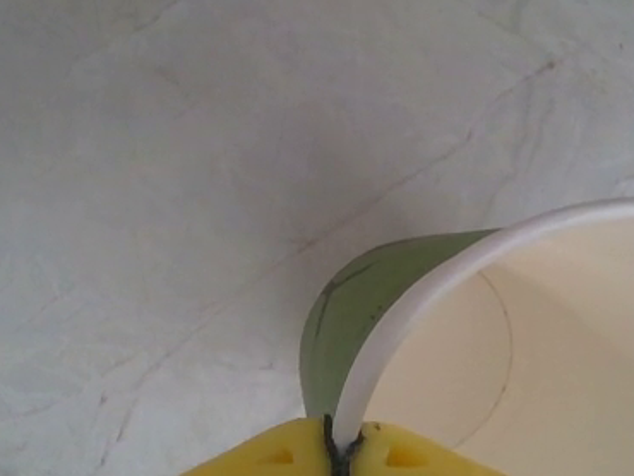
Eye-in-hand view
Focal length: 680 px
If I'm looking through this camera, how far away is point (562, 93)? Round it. 8 inches
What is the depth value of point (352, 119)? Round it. 8 inches
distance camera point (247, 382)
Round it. 8 inches
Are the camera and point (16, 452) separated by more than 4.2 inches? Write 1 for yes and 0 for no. 1
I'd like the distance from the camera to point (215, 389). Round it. 8 inches
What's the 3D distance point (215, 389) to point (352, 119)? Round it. 4 inches
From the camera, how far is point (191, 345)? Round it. 8 inches
